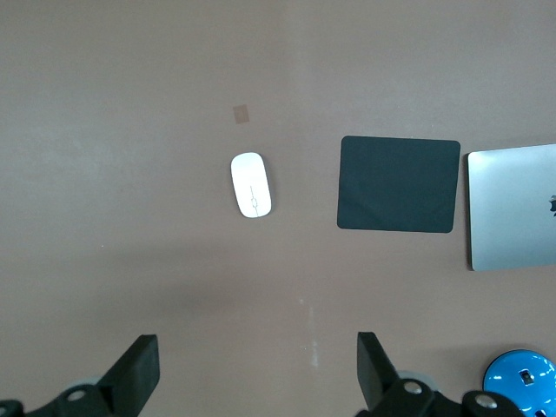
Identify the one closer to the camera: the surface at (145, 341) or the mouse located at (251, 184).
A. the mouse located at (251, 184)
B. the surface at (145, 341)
B
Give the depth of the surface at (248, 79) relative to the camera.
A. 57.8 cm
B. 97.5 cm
A
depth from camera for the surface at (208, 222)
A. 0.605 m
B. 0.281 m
A
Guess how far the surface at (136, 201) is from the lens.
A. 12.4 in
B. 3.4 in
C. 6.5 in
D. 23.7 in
D
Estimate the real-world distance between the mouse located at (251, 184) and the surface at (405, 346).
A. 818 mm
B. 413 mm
B
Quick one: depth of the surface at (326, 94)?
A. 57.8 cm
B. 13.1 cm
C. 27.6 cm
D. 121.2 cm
A
